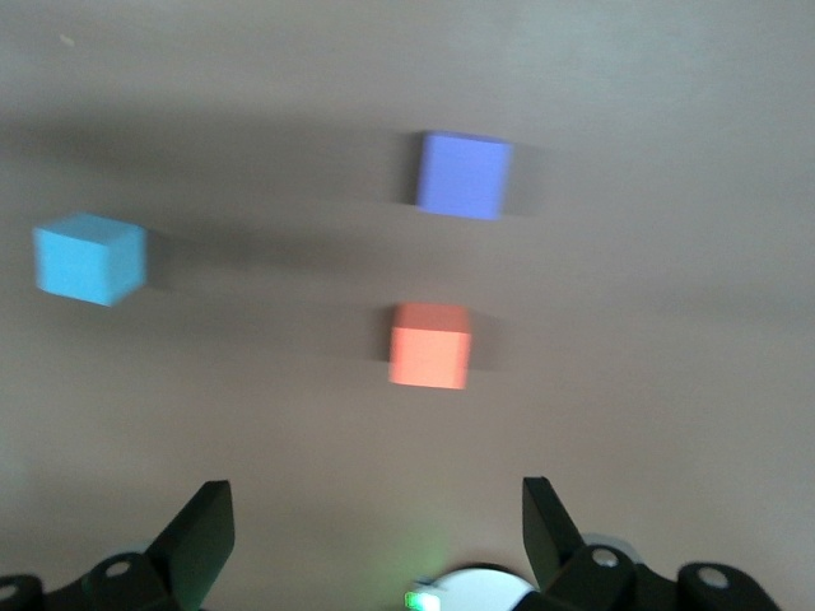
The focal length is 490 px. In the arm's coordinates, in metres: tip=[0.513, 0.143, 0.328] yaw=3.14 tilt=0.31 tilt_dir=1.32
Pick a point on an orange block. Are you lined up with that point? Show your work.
Orange block: pixel (431, 331)
Where the gripper would land: (421, 228)
Offset right in the picture ≈ 0.010 m
Offset up in the picture ≈ -0.079 m
Picture right, in the arm's axes = (cos(yaw), sin(yaw)) = (cos(3.14), sin(3.14)) = (-1.000, 0.002)
Picture up, in the arm's axes = (-sin(yaw), cos(yaw)) = (-0.002, -1.000)
Move = offset right × picture right + offset up × picture up = 0.010 × (-1.000, 0.002) + (-0.079) × (-0.002, -1.000) = (-0.010, 0.079) m
Target = tip + move = (0.513, 0.143) + (-0.010, 0.079) = (0.503, 0.222) m
Length of the move = √((-0.010)² + 0.079²) = 0.080 m
Lined up (within 0.02 m)? 0.080 ≥ 0.02, so no
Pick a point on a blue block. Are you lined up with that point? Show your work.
Blue block: pixel (92, 257)
Where the gripper would land: (421, 228)
Offset right in the picture ≈ -0.287 m
Offset up in the picture ≈ -0.010 m
Picture right, in the arm's axes = (cos(yaw), sin(yaw)) = (cos(3.14), sin(3.14)) = (-1.000, 0.002)
Picture up, in the arm's axes = (-sin(yaw), cos(yaw)) = (-0.002, -1.000)
Move = offset right × picture right + offset up × picture up = -0.287 × (-1.000, 0.002) + (-0.010) × (-0.002, -1.000) = (0.287, 0.009) m
Target = tip + move = (0.513, 0.143) + (0.287, 0.009) = (0.800, 0.152) m
Length of the move = √(0.287² + 0.009²) = 0.287 m
Lined up (within 0.02 m)? 0.287 ≥ 0.02, so no
